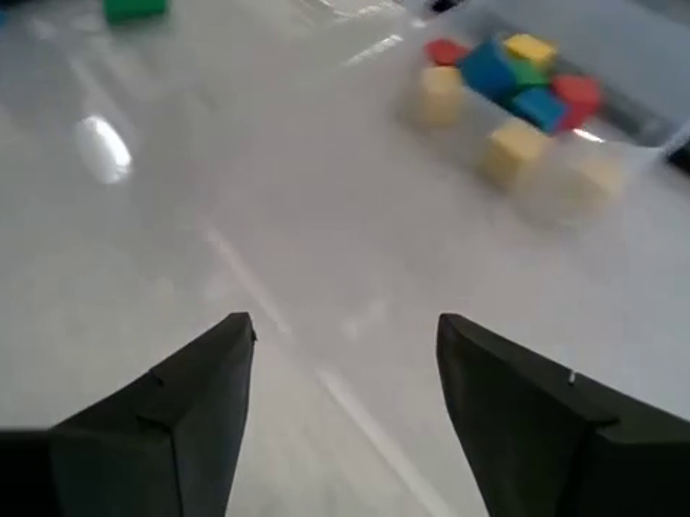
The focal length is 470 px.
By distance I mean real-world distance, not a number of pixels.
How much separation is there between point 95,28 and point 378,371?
40.9 cm

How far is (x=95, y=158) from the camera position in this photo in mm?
331

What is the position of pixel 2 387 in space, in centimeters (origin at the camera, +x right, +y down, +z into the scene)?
(-18.9, 7.1, 23.7)

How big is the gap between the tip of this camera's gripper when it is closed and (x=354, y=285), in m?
0.190

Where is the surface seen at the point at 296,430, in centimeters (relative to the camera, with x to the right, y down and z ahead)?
(-2.6, 9.2, 24.7)

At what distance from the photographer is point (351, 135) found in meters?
0.373

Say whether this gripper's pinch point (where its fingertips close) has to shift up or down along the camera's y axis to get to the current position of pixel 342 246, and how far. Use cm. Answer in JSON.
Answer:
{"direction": "up", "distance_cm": 2.6}

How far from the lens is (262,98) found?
0.385 m

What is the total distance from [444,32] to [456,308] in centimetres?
30.0

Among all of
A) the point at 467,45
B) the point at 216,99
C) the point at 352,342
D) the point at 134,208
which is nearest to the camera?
the point at 352,342

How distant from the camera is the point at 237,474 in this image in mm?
232

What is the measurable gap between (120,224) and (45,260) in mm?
52

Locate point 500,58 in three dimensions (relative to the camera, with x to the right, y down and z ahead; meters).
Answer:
(0.113, -0.146, 0.349)

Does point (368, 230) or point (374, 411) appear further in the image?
point (368, 230)

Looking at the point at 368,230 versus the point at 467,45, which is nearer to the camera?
the point at 368,230

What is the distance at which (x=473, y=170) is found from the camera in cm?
36.6

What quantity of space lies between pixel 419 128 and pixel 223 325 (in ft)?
1.069

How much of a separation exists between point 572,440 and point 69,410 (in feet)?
0.832

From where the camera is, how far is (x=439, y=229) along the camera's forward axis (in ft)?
1.088

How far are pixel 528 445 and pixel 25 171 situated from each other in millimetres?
368

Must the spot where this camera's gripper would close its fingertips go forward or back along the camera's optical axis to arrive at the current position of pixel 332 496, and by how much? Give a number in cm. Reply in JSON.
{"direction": "forward", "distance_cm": 12.3}

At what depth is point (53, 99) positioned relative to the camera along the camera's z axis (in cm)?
35.9

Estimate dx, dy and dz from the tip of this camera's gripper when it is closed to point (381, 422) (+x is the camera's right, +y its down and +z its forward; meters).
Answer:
(0.020, 0.071, 0.146)

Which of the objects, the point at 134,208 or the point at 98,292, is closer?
the point at 98,292

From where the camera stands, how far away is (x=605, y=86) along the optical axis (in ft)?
1.325

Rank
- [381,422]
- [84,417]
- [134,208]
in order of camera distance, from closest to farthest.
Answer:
[84,417] < [381,422] < [134,208]

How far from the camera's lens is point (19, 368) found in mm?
244
